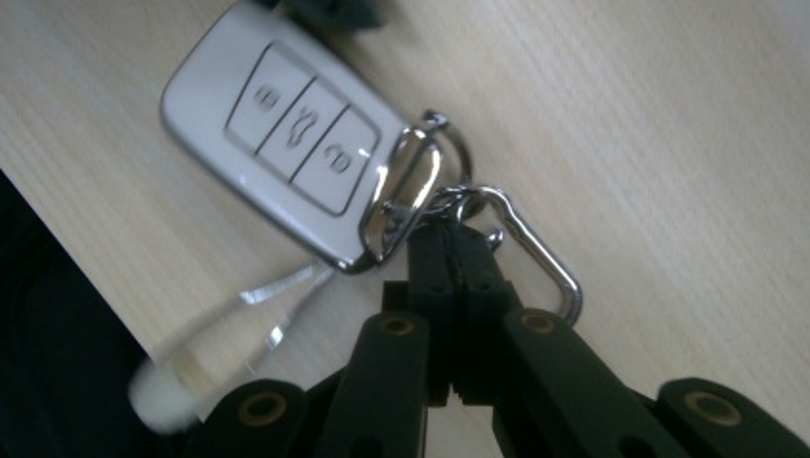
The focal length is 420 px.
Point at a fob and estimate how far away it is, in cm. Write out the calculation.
Position in the image: (272, 109)
Opposite edges: (255, 205), (349, 68)
Apparent size = √((349 − 255)² + (205 − 68)²) = 166 px
Physical size ≈ 3.7 cm
Distance = focal length × physical size / apparent size = 420 × 3.7 / 166 = 9.4 cm
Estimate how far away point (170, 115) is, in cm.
9.1
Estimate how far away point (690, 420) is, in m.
0.05
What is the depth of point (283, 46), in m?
0.09
